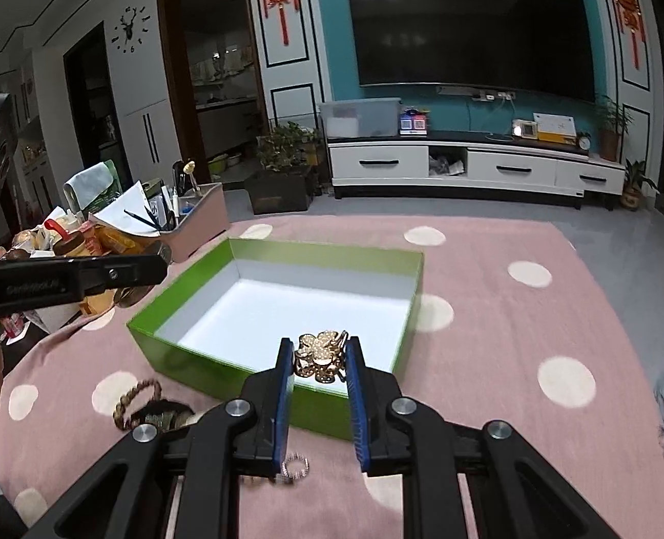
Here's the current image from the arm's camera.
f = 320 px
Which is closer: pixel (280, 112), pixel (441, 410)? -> Pixel (441, 410).
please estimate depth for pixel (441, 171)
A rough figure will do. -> ~1.8 m.
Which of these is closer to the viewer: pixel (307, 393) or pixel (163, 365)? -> Pixel (307, 393).
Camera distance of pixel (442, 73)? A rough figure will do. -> ~1.6 m.
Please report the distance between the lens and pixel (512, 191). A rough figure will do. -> ~1.7 m.
